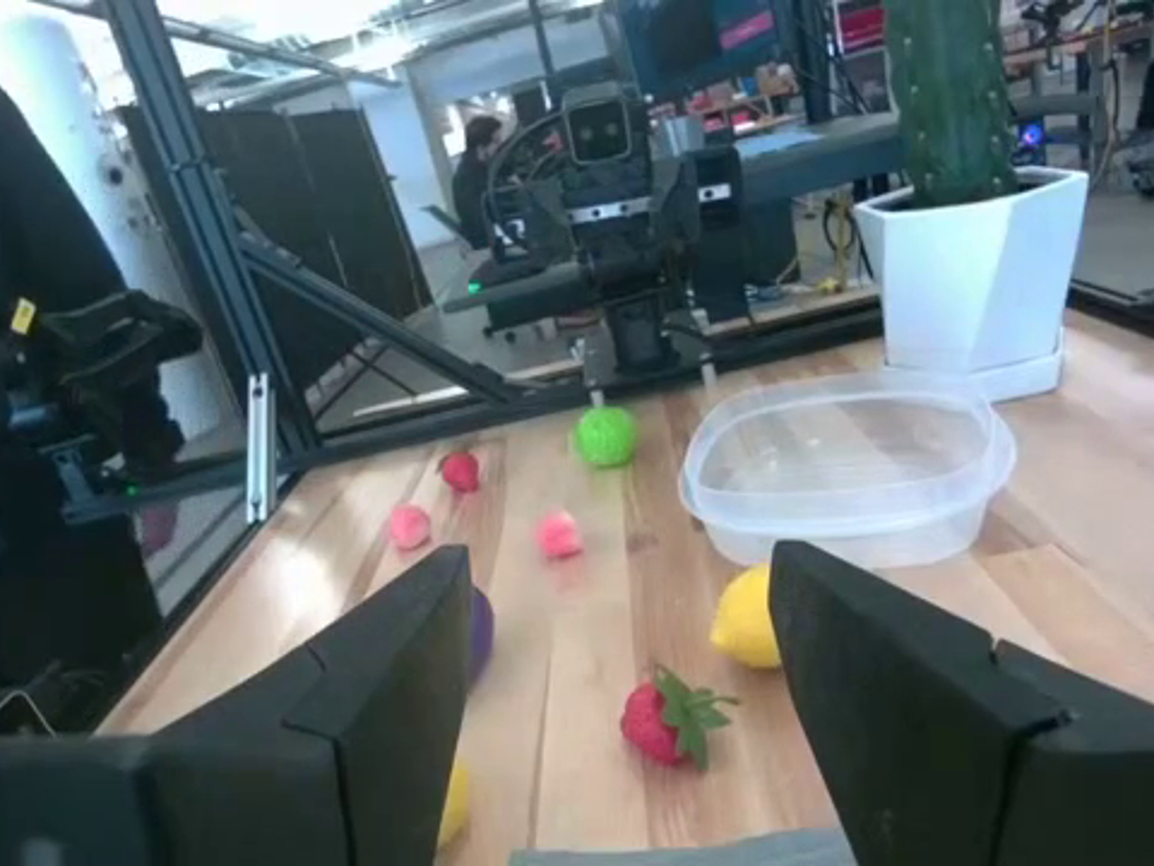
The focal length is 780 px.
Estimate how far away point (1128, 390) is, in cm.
50.5
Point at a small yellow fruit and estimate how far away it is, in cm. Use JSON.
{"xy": [741, 626], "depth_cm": 34.5}
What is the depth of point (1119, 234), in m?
3.68
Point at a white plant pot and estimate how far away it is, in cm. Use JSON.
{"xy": [970, 261], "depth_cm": 50.2}
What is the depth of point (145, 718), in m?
0.45
